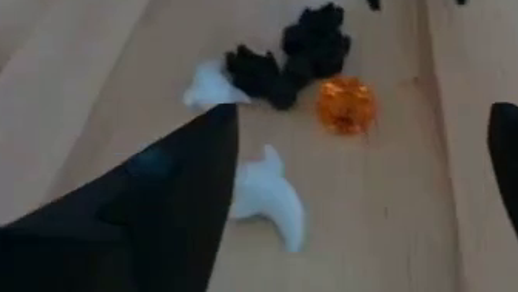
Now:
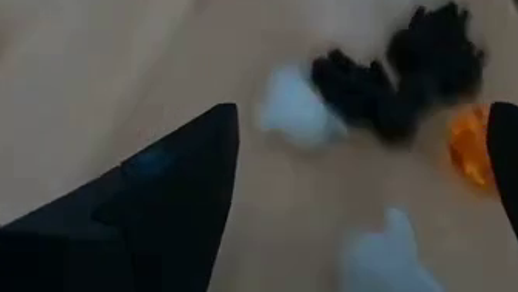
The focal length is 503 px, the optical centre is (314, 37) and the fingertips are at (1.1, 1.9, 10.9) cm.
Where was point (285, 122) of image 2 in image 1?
[205, 99]
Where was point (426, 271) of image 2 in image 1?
[288, 184]
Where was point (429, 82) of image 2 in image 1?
[305, 63]
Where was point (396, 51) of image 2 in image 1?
[285, 42]
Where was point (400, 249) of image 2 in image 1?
[271, 171]
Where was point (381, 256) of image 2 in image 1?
[257, 177]
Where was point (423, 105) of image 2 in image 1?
[301, 80]
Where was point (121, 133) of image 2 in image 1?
[93, 119]
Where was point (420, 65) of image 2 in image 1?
[300, 51]
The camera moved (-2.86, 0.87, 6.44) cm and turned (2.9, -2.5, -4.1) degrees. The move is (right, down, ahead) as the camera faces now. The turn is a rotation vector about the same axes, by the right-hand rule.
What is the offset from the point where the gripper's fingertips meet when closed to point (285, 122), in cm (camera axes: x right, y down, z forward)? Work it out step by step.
Match in image 1: (205, 99)
Lens distortion: small
With the camera's turn undone = (205, 99) rotated by (-2.9, 2.5, 4.1) degrees = (222, 117)
Disparity in x = 222 − 285 = -63 px
Pixels from centre = 222 − 314 = -92 px
Depth = (focal length × move right − pixels from centre × move ahead) ÷ disparity = (503 × (-2.86) − (-92) × 6.44) ÷ (-63) = (-1438.58 − (-592.48)) ÷ (-63) = -846.1 ÷ (-63) = 13.4 cm
Right of the camera = (x − centre x) × depth ÷ focal length = (285 − 314) × 13.4 ÷ 503 = -0.8 cm
Down from the camera = (y − centre y) × depth ÷ focal length = (122 − 37) × 13.4 ÷ 503 = 2.3 cm
Offset = (right, down, depth) − fingertips = (-0.8, 2.3, 13.4) − (1.1, 1.9, 10.9) = (-1.9, 0.4, 2.5) cm
Is that point where the fingertips would close? no
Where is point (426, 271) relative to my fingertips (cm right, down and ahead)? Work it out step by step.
Match in image 1: (288, 184)
Lens distortion: small
With the camera's turn undone = (288, 184) rotated by (-2.9, 2.5, 4.1) degrees = (298, 210)
Disparity in x = 298 − 426 = -128 px
Pixels from centre = 298 − 314 = -16 px
Depth = (focal length × move right − pixels from centre × move ahead) ÷ disparity = (503 × (-2.86) − (-16) × 6.44) ÷ (-128) = (-1438.58 − (-103.04)) ÷ (-128) = -1335.54 ÷ (-128) = 10.4 cm
Right of the camera = (x − centre x) × depth ÷ focal length = (426 − 314) × 10.4 ÷ 503 = 2.3 cm
Down from the camera = (y − centre y) × depth ÷ focal length = (271 − 37) × 10.4 ÷ 503 = 4.8 cm
Offset = (right, down, depth) − fingertips = (2.3, 4.8, 10.4) − (1.1, 1.9, 10.9) = (1.2, 2.9, -0.5) cm
Is that point where the fingertips would close? no
